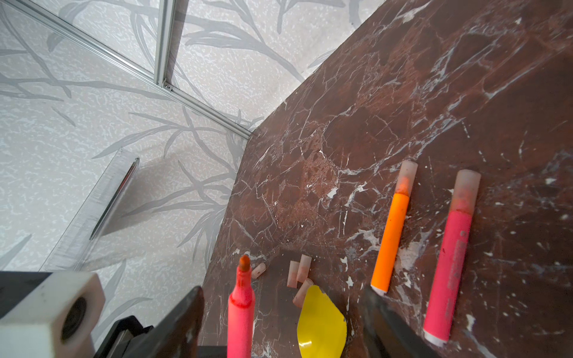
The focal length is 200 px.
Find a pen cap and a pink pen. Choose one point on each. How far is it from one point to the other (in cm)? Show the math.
Pen cap: at (466, 185), depth: about 17.1 cm
Pink pen: at (452, 251), depth: about 16.1 cm
Difference in the image plane: about 5.3 cm
Depth difference = 17.1 - 16.1 = 1.0 cm
Straight-line distance = sqrt(difference in the image plane^2 + depth difference^2) = sqrt(5.3^2 + 1.0^2) = 5.4 cm
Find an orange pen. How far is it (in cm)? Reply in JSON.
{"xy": [397, 215], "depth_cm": 21.0}
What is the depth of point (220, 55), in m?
0.64
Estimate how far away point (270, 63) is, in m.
0.62
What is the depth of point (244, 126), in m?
0.93
